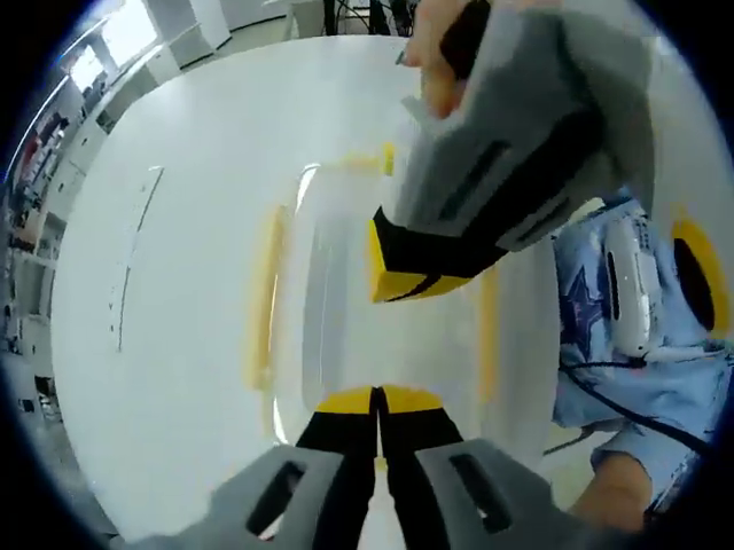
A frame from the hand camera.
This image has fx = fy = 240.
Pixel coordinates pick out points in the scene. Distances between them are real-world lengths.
Prompt: Distance from the spot at 342,331 to the spot at 359,78?
Response: 375mm

Prompt: What's the distance to the spot at 399,207 from the camera position?
Response: 67mm

Prompt: Estimate depth: the spot at 359,78.
Response: 295mm

Prompt: Quick one: depth of the spot at 469,299?
Response: 211mm

Prompt: How far from the spot at 399,207 is the spot at 349,314?
Response: 152mm

